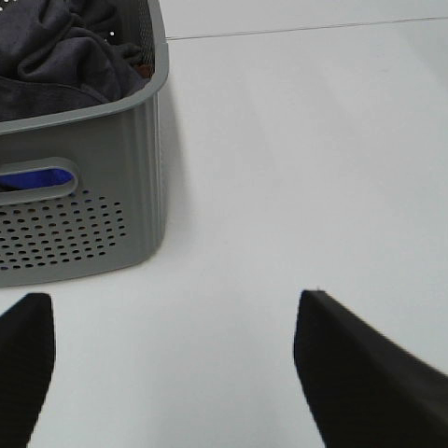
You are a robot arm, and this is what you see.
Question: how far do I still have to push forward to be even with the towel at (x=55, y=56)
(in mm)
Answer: about 402 mm

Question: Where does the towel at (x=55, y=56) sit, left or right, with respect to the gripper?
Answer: left

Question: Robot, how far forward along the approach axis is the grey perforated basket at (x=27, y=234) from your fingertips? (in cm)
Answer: about 22.7 cm

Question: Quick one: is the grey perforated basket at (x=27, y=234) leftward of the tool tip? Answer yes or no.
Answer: yes

